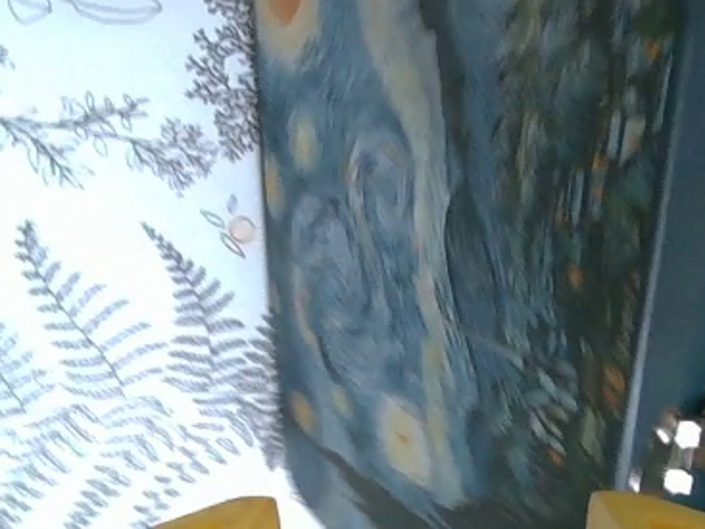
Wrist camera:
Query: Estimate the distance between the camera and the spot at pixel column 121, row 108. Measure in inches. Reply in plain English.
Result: That's 7.5in.
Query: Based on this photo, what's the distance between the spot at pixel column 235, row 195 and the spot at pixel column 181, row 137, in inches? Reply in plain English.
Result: Straight line: 0.9in.
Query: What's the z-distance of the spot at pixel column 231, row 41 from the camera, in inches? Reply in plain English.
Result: 7.8in or so.
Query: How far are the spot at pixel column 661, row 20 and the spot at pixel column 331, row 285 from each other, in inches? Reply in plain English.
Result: Somewhere around 4.4in.
